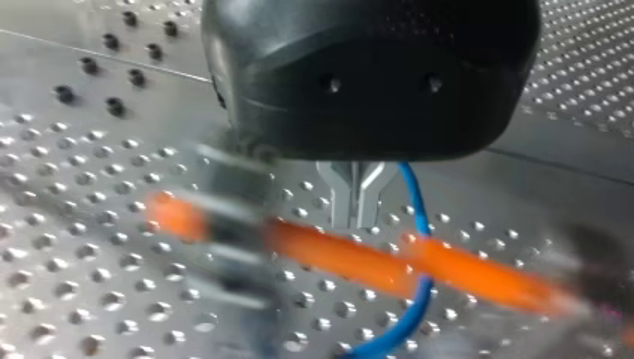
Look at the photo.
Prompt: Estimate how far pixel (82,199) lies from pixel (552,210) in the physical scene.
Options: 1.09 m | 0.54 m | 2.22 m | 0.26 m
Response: 0.26 m

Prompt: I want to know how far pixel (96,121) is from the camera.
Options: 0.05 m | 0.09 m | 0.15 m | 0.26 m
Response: 0.26 m

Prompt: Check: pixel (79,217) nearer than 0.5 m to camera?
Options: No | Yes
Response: Yes

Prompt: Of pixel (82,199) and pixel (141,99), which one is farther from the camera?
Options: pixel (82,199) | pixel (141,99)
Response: pixel (141,99)

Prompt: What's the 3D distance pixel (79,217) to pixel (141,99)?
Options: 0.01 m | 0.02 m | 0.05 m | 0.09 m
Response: 0.09 m

